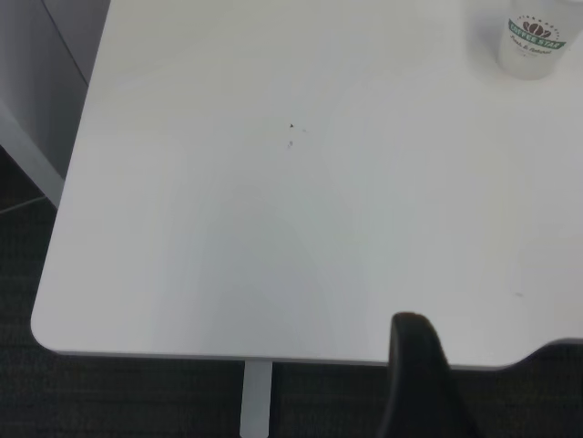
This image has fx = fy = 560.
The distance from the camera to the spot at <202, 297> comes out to 48.3 centimeters.
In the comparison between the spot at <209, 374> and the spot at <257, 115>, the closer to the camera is the spot at <257, 115>.
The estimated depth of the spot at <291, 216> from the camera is 51.5 centimeters.
